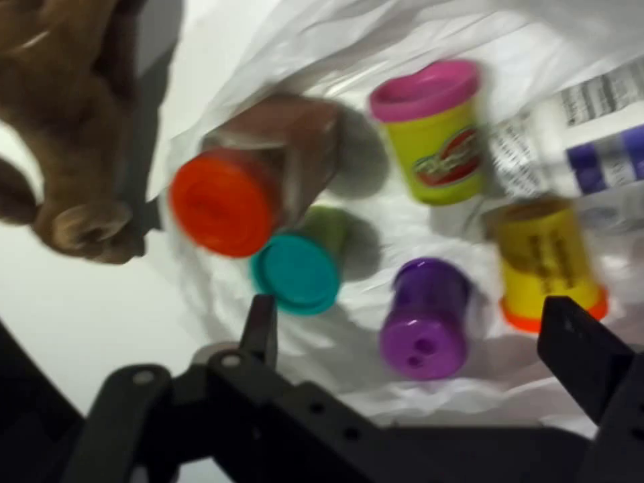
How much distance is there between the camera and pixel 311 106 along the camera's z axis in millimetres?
243

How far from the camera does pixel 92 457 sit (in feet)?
0.28

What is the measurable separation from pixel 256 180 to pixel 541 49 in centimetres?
13.3

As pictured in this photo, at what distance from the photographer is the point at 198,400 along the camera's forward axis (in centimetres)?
11.0

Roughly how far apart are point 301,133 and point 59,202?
171mm

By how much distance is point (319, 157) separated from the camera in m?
0.23

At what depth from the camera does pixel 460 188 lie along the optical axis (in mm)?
230

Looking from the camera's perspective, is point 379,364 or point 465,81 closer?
point 465,81

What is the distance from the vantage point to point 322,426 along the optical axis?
0.282 feet

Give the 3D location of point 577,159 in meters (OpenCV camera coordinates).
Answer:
(0.101, -0.033, 0.196)

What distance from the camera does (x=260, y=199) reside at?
18.4 centimetres

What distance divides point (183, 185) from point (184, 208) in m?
0.01

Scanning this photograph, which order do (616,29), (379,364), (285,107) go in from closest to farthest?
(616,29)
(285,107)
(379,364)

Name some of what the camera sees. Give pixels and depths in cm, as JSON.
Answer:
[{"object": "white bottle", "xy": [610, 131], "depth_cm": 18.9}, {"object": "purple container", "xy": [426, 322], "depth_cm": 25.0}]

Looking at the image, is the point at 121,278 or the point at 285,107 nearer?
the point at 285,107

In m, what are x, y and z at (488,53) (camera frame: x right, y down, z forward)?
(0.075, -0.085, 0.224)

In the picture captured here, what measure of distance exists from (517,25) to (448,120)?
1.94 inches

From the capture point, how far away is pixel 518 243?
0.23 metres
